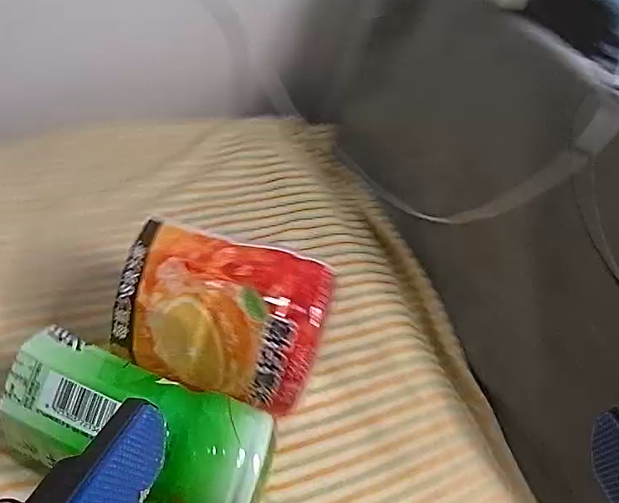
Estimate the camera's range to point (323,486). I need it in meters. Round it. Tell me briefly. Point (323,486) lies at roughly 0.25 m from the camera.
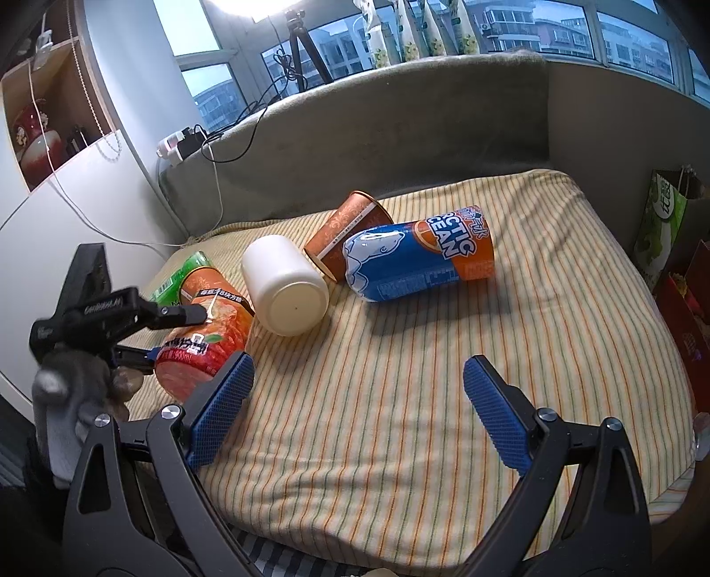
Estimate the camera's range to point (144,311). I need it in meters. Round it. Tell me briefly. Point (144,311) lies at roughly 0.15 m from the camera.
